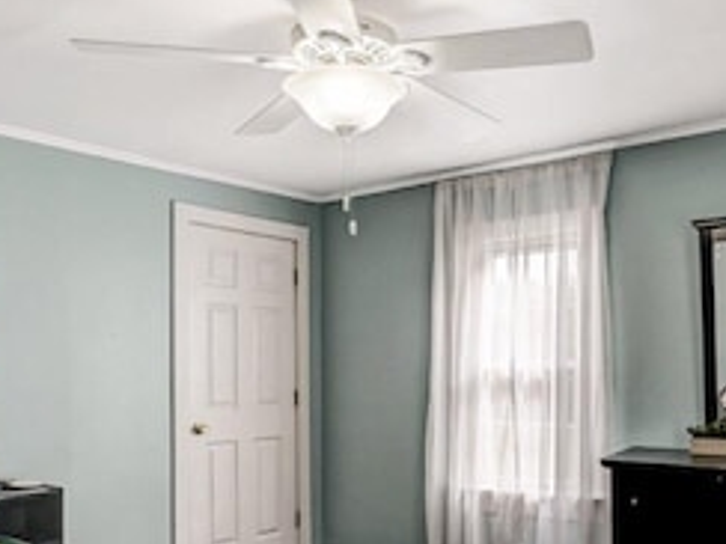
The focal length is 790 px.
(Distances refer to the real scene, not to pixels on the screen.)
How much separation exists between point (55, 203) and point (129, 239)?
410mm

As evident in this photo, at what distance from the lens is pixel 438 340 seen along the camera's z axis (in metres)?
4.59

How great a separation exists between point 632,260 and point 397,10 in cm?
202

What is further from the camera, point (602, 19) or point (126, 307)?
point (126, 307)

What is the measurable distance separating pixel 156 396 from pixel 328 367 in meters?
1.28

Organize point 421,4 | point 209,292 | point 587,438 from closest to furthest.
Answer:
1. point 421,4
2. point 587,438
3. point 209,292

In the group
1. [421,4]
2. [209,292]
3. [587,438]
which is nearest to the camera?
[421,4]

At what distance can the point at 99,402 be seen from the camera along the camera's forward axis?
413 centimetres

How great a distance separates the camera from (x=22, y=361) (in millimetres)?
3869

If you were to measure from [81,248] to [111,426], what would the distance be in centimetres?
92

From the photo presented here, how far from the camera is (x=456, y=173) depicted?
4.64 m

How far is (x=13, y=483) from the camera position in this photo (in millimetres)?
3565

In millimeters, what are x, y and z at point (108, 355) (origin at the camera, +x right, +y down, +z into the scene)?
(-1287, 456, 4200)

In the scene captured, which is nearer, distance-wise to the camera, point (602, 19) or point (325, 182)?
point (602, 19)

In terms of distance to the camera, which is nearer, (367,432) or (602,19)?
(602,19)

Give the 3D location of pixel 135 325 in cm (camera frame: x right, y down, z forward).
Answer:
(-118, 31, 433)

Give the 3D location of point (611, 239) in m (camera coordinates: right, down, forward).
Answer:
(1.30, -0.15, 4.06)

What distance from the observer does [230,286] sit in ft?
15.8

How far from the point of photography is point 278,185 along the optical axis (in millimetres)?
5027

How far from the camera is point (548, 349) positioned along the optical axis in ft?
13.7

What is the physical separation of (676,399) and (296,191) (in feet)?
8.78

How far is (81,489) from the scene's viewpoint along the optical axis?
3997 millimetres

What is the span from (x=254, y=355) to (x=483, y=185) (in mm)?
1708
